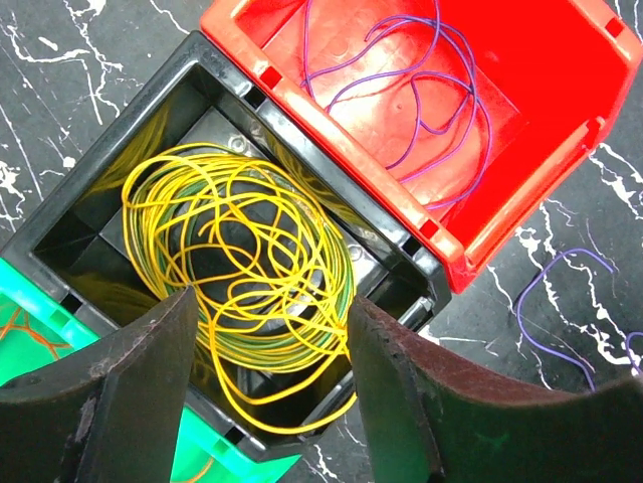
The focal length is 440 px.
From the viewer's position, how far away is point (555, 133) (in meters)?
0.243

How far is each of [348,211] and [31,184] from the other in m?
0.181

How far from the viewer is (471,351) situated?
0.945 feet

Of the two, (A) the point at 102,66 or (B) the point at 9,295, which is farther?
(A) the point at 102,66

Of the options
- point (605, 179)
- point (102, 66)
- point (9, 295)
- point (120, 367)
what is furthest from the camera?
point (605, 179)

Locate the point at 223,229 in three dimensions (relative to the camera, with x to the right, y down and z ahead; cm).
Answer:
(-5.6, -0.7, 24.5)

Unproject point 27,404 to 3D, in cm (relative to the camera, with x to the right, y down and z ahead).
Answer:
(-3.4, 1.9, 4.6)

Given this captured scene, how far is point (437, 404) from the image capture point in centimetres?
6.9

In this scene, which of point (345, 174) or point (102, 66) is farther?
point (102, 66)

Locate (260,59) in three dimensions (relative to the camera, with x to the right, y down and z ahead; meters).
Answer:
(-0.024, -0.070, 0.167)

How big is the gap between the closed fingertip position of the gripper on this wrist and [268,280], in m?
0.087

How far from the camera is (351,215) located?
0.199 metres

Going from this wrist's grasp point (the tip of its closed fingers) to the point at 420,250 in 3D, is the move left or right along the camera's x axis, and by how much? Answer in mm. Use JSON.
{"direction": "right", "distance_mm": 60}

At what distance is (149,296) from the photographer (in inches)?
8.77

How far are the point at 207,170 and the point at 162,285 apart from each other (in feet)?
0.214

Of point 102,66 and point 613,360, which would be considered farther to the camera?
point 613,360

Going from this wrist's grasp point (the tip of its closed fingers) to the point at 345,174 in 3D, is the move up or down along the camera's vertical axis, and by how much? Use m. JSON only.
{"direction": "up", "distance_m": 0.046}

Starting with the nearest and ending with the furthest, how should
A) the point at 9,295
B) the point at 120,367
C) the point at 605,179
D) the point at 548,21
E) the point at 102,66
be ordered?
1. the point at 120,367
2. the point at 9,295
3. the point at 548,21
4. the point at 102,66
5. the point at 605,179

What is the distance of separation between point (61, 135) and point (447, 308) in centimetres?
25.2

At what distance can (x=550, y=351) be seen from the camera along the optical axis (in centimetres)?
27.7

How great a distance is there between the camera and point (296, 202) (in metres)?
0.241

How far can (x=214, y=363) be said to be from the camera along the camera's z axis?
196mm

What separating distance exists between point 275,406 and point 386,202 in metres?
0.119

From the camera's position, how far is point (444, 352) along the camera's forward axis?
0.310ft

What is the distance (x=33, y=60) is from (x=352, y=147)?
187mm

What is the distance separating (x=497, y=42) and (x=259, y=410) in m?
0.223

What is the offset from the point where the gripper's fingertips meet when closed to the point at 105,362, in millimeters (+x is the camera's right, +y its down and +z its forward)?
(-23, 4, -69)
